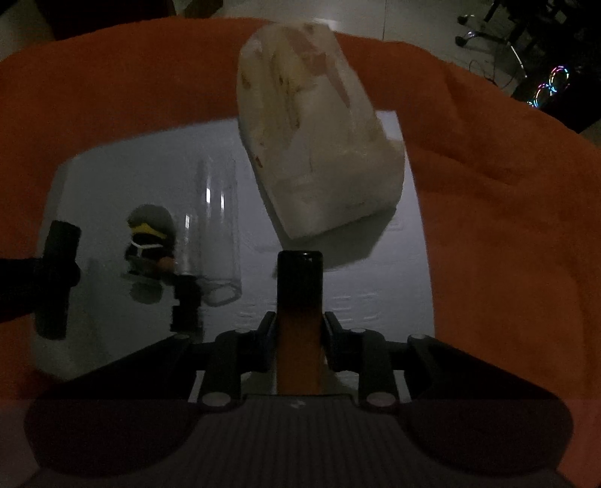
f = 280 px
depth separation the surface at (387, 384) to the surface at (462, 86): 228 millimetres.
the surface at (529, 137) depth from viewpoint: 292 millimetres.
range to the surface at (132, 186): 234 millimetres.
